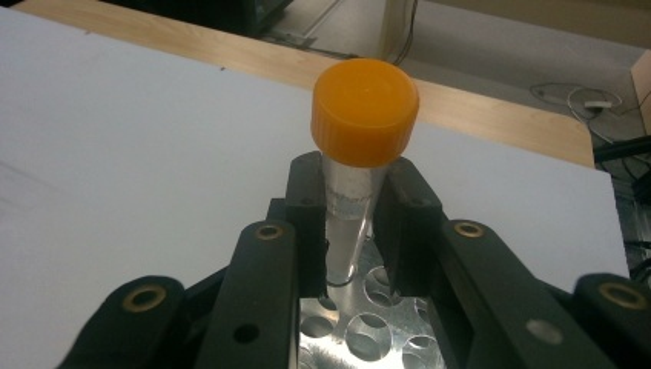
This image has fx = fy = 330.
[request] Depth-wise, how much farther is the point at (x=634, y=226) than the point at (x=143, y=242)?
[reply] Approximately 87 cm.
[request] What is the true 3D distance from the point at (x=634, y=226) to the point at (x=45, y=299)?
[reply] Approximately 152 cm.
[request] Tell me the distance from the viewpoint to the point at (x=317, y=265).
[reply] Approximately 8 cm.
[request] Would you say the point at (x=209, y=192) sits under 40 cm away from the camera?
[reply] Yes.
